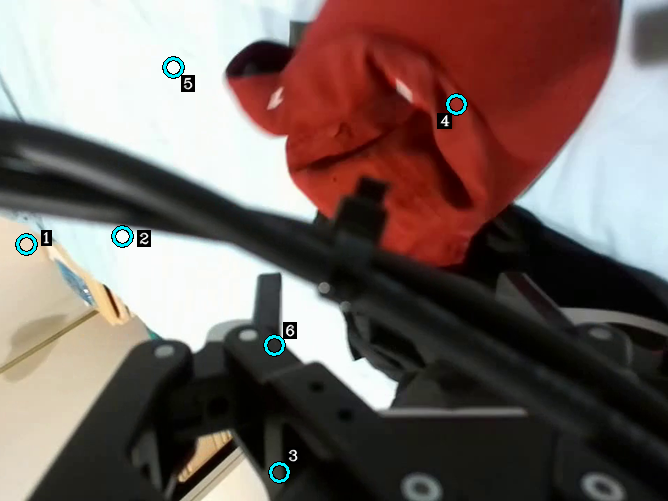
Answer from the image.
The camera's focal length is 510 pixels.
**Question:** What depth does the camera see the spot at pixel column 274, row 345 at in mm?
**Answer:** 118mm.

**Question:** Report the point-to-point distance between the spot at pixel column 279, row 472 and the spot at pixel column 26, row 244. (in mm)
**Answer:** 2291mm.

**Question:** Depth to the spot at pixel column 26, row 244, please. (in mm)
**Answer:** 2020mm.

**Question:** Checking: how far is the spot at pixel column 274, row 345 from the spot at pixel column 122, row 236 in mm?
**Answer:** 844mm.

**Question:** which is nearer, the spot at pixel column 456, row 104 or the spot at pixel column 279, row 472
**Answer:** The spot at pixel column 279, row 472.

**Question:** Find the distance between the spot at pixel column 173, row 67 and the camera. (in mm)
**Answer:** 480mm.

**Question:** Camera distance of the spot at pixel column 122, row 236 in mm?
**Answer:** 879mm.

